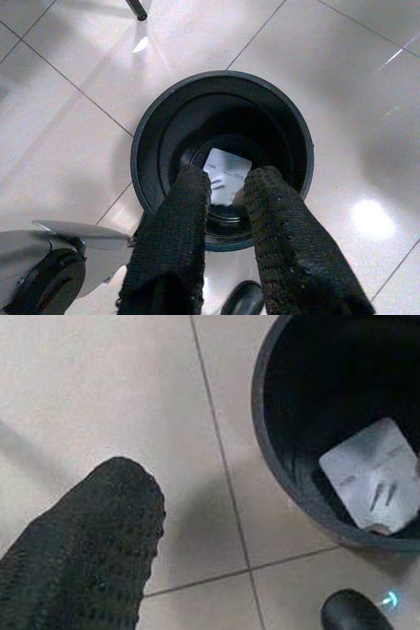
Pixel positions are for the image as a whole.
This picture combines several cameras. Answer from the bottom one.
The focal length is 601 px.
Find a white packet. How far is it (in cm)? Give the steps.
Location: (377, 474)
Edge pixels: (352, 435), (407, 525)
Size in the image = √((407 − 352)² + (525 − 435)²) = 105 px
Physical size ≈ 12.0 cm
Distance from the camera = focal length × physical size ÷ size in the image = 601 × 12.0 ÷ 105 = 68.7 cm
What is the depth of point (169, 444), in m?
0.72
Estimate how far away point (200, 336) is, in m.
0.76
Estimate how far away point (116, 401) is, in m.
0.74
